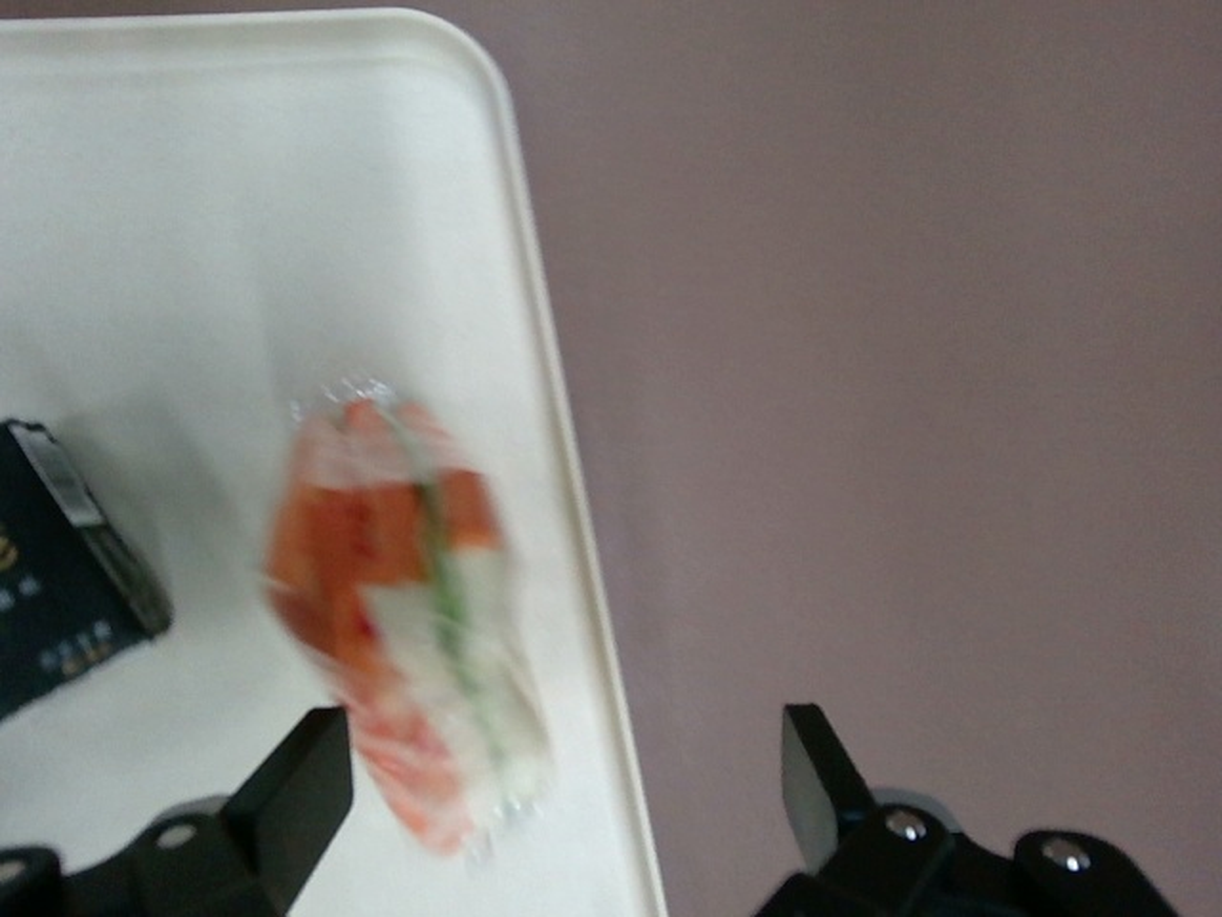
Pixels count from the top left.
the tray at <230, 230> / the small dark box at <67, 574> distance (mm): 116
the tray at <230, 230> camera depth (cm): 23.8
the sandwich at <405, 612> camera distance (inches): 8.7
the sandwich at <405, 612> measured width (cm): 6.7
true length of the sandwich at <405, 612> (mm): 154
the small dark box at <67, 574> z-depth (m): 0.198
